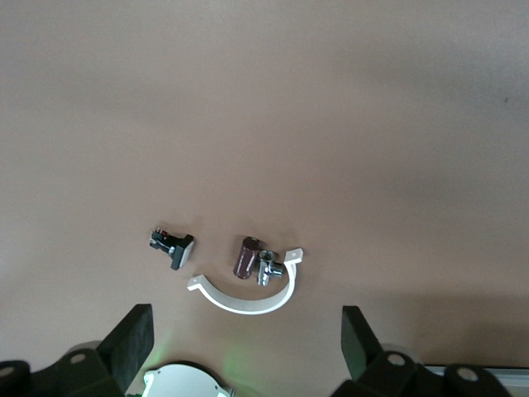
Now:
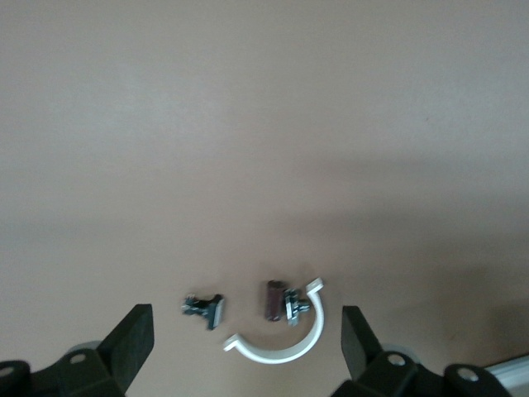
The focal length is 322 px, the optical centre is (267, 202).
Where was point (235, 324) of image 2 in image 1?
[202, 266]
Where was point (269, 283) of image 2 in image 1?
[247, 240]
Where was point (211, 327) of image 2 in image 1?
[175, 267]
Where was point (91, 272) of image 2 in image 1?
[56, 179]
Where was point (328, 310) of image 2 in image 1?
[302, 280]
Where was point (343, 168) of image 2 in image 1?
[367, 137]
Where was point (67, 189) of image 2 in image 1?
[25, 79]
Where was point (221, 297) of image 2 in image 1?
[193, 238]
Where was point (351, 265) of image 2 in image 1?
[341, 245]
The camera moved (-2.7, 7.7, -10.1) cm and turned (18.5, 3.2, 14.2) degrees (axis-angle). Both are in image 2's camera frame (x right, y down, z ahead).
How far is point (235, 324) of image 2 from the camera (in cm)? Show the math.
In image 1: (202, 266)
Lens distortion: small
With the camera's turn undone = (202, 266) rotated by (-18.5, -3.2, -14.2) degrees = (207, 406)
Parallax in y = 406 - 324 = 82 px
Pixels from centre = 406 - 202 = 204 px
Depth = (focal length * move down - pixels from centre * move ahead) / parallax = (322 * 7.7 - 204 * (-10.1)) / 82 = (2479.4 - (-2060.4)) / 82 = 4539.8 / 82 = 55.4 cm
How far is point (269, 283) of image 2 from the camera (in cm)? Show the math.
In image 1: (247, 240)
Lens distortion: small
With the camera's turn undone = (247, 240) rotated by (-18.5, -3.2, -14.2) degrees = (251, 360)
Parallax in y = 360 - 283 = 77 px
Pixels from centre = 360 - 202 = 158 px
Depth = (focal length * move down - pixels from centre * move ahead) / parallax = (322 * 7.7 - 158 * (-10.1)) / 77 = (2479.4 - (-1595.8)) / 77 = 4075.2 / 77 = 52.9 cm
